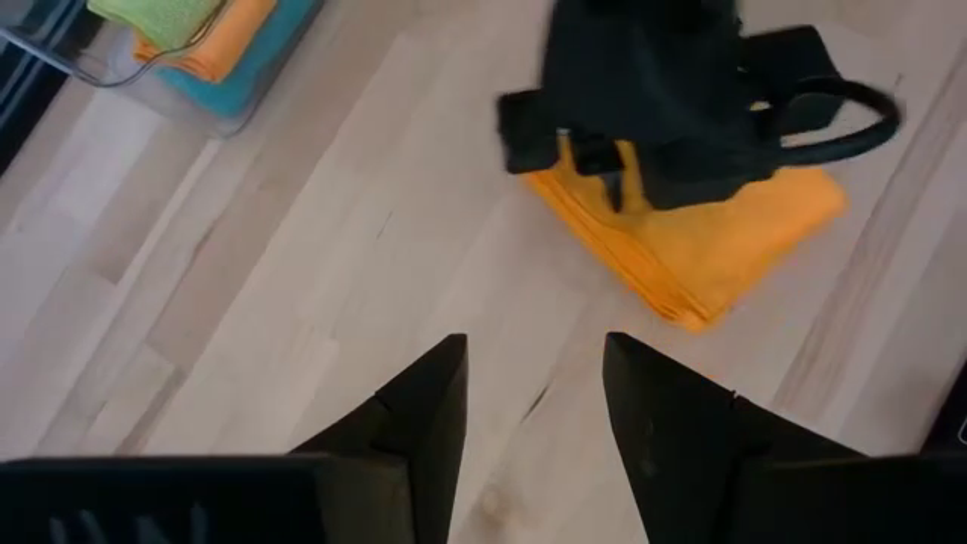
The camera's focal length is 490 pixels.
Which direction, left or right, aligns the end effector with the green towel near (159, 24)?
Should be left.
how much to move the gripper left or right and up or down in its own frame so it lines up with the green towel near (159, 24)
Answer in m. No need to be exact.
To center the green towel near (159, 24) on the tool axis, the gripper moves 0.23 meters to the left and 0.10 meters up.
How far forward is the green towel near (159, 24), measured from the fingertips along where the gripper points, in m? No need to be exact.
Around 0.26 meters forward.
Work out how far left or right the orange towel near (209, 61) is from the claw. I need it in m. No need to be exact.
Roughly 0.20 meters to the left for the orange towel near (209, 61).
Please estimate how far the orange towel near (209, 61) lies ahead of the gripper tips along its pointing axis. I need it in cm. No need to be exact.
The orange towel near (209, 61) is 27 centimeters ahead.
